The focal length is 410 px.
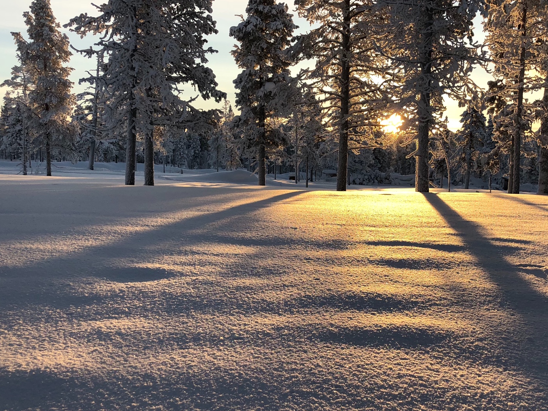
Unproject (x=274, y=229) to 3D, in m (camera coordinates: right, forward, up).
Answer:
(0.02, 5.36, -0.32)

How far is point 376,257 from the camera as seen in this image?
3.92 metres

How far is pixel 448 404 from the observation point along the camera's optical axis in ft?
5.24

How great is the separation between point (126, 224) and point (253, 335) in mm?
3882

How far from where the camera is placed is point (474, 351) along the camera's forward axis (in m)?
2.03

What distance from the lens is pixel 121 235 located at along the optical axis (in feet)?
16.3

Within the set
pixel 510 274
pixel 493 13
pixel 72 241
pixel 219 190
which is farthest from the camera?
pixel 493 13

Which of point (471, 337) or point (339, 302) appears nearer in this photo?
point (471, 337)

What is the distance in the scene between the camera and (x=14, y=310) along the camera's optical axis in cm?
272

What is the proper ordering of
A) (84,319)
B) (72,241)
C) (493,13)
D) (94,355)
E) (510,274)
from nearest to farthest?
(94,355), (84,319), (510,274), (72,241), (493,13)

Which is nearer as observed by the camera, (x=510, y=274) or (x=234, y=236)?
(x=510, y=274)

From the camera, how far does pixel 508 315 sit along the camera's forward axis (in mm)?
2493

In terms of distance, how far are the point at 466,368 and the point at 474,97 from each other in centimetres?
1328

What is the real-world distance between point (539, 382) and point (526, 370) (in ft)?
0.36

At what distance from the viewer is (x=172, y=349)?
2151mm

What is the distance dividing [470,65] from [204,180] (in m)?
27.2

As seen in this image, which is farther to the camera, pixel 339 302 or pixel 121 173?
pixel 121 173

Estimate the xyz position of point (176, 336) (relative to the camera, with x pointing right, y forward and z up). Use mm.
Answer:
(-542, 2307, -743)

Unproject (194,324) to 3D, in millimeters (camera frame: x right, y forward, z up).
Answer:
(-473, 2458, -722)

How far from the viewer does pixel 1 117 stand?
83308 mm

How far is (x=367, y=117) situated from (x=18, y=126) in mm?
54909

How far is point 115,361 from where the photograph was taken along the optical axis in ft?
6.71

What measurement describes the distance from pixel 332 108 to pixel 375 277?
1436cm
